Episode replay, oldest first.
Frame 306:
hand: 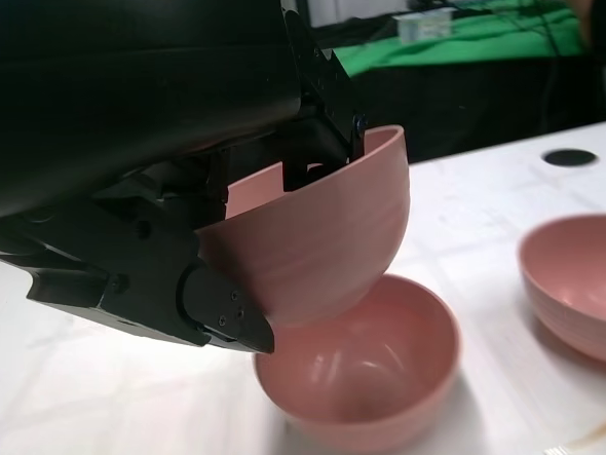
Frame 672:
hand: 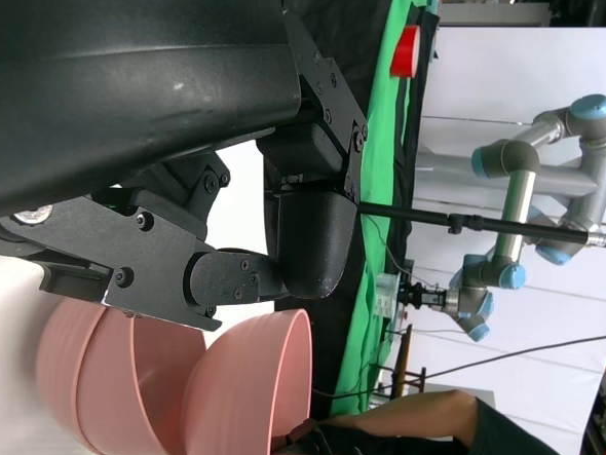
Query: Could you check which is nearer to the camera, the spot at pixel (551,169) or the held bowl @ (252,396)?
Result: The held bowl @ (252,396).
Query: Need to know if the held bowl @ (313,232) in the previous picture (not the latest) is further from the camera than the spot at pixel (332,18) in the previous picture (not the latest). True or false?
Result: False.
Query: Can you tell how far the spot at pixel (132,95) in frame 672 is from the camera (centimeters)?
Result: 6.1 cm.
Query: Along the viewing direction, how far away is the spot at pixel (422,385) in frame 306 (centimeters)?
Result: 25.5 cm.
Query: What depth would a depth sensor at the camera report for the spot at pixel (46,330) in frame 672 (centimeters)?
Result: 23.5 cm.
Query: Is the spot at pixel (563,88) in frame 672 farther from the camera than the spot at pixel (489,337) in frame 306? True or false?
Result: True.
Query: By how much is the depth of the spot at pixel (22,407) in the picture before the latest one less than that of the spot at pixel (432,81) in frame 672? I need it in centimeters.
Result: 142.6 cm.
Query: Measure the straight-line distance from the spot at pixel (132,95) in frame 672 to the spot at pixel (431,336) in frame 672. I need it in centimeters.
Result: 212.9 cm.
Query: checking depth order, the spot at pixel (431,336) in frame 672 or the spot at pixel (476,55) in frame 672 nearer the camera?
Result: The spot at pixel (476,55) in frame 672.
